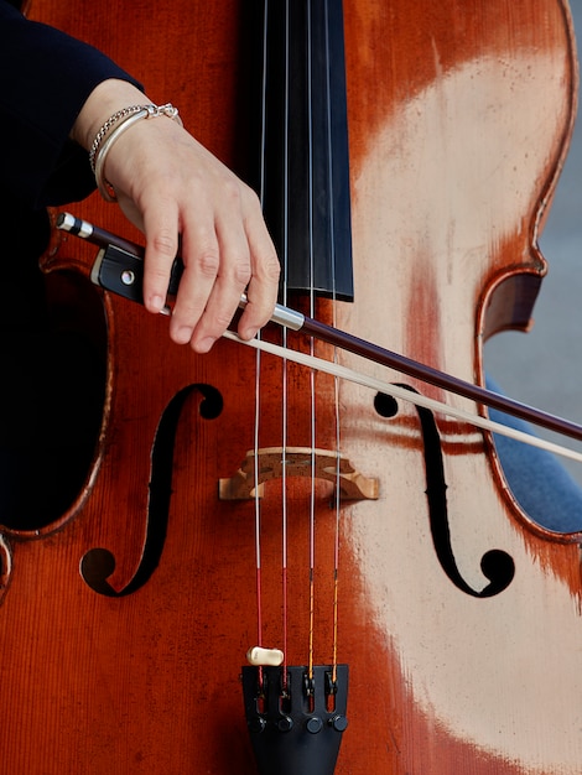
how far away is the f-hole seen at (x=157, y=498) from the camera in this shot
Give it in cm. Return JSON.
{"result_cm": 86.4}
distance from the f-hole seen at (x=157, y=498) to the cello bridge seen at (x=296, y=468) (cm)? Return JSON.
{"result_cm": 9.1}
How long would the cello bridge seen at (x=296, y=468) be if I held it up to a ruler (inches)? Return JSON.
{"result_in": 3.5}
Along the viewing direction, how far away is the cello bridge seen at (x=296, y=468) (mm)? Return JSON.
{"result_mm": 831}
